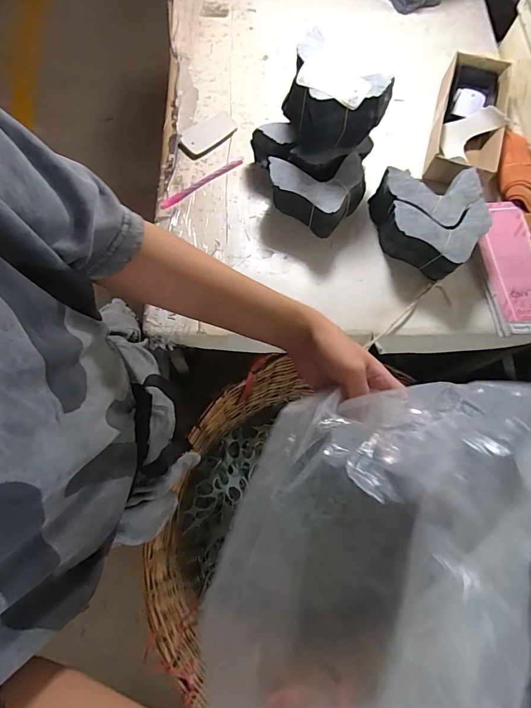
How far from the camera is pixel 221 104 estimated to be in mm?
781

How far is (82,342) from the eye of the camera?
0.35m

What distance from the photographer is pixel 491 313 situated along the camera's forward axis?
67.8 cm

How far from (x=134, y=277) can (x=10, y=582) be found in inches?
10.27

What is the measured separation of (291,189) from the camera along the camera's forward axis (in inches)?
24.67

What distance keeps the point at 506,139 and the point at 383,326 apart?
476 mm

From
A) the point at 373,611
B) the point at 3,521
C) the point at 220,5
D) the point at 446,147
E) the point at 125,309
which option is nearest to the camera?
the point at 3,521

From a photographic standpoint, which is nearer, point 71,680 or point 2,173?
point 2,173

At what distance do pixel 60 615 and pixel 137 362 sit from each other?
0.28 meters

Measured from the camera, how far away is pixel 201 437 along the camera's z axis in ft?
3.15

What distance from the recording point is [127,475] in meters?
0.42

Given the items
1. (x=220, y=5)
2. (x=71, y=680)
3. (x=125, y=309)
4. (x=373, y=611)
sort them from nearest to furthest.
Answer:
(x=373, y=611) < (x=71, y=680) < (x=125, y=309) < (x=220, y=5)

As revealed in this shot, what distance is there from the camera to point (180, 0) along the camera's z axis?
86.9 centimetres

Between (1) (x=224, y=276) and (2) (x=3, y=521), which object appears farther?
(1) (x=224, y=276)

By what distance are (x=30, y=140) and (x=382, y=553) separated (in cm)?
42.4

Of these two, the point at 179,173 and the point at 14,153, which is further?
the point at 179,173

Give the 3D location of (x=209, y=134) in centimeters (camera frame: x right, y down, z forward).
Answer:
(-10.9, -42.9, 73.6)

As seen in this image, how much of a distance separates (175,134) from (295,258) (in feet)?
1.18

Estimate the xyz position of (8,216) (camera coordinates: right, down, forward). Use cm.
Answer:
(-17.4, -9.5, 25.9)

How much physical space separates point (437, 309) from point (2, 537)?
2.138ft

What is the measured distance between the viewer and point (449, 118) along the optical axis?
0.75 m

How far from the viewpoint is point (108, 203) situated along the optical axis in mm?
353

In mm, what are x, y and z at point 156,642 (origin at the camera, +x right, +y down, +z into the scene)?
(-190, 492, 717)
